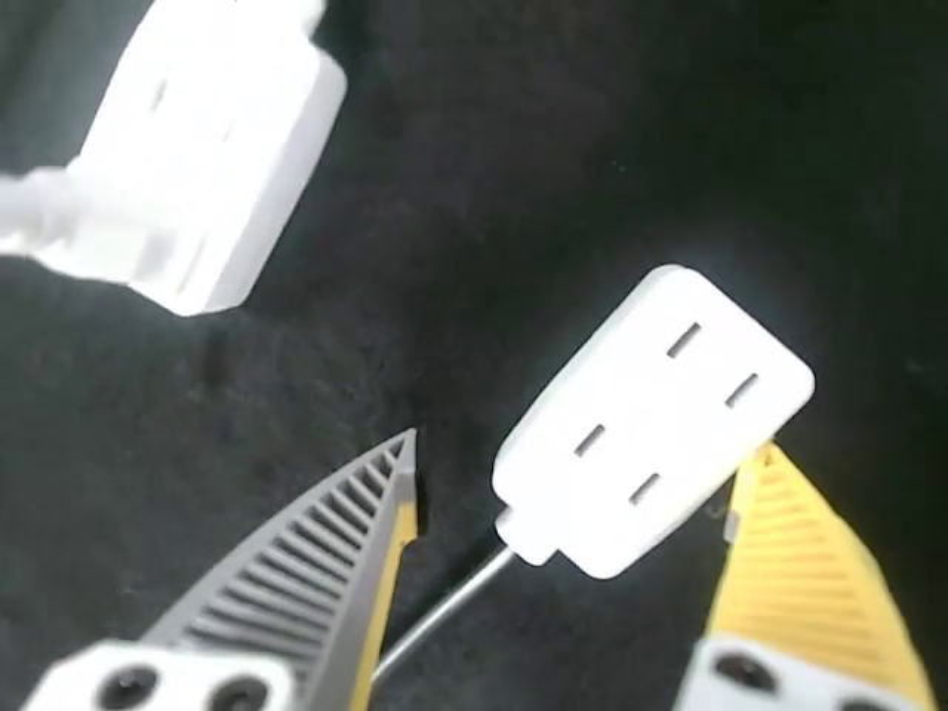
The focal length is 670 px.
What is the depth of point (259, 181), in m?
0.108
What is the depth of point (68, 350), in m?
0.134
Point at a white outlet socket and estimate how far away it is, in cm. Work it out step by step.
Location: (652, 421)
Edge pixels: (526, 561), (747, 314)
Size in pixels = sqrt((747 - 526)^2 + (561 - 314)^2) = 331 px
Physical size ≈ 5.6 cm
Depth = focal length * physical size / size in pixels = 670 * 5.6 / 331 = 11.3 cm
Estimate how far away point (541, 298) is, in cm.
12.6
